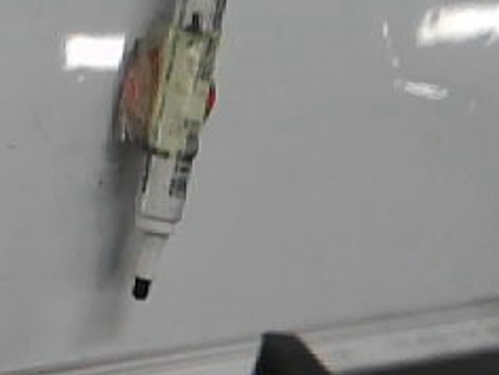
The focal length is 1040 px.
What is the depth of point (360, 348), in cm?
35.5
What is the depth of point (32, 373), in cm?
32.6
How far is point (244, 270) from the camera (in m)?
0.347
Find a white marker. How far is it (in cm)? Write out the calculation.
Position in the image: (182, 60)
Edges: (157, 73), (211, 83)
Size in the image = √((211 - 157)² + (83 - 73)²) = 55 px
True size ≈ 1.7 cm
Depth = focal length · true size / size in the image = 1040 · 1.7 / 55 = 32.1 cm
